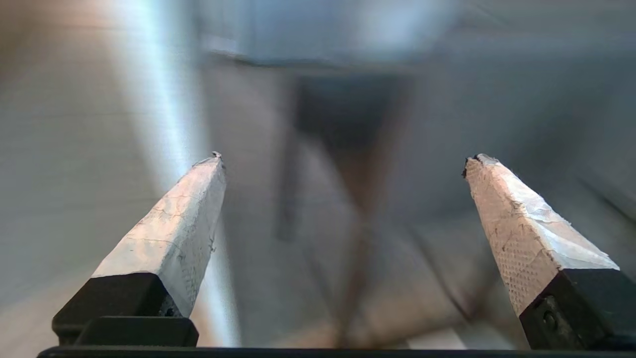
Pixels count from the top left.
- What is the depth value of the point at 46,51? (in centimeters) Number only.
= 180.2
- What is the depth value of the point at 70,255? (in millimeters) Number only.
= 917
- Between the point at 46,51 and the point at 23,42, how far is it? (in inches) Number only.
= 6.7
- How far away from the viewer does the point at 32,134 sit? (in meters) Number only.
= 1.296
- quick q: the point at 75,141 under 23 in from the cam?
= no
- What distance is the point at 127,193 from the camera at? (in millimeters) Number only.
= 1119
